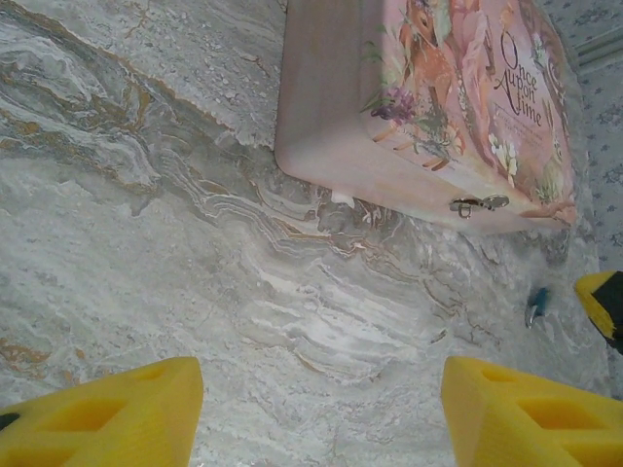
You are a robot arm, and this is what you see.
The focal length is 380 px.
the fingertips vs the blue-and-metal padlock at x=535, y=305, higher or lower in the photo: Lower
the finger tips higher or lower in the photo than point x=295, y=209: Lower
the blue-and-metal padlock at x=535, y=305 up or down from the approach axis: Down
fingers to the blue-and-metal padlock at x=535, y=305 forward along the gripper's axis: 29.7 centimetres
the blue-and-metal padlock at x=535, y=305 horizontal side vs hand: Right
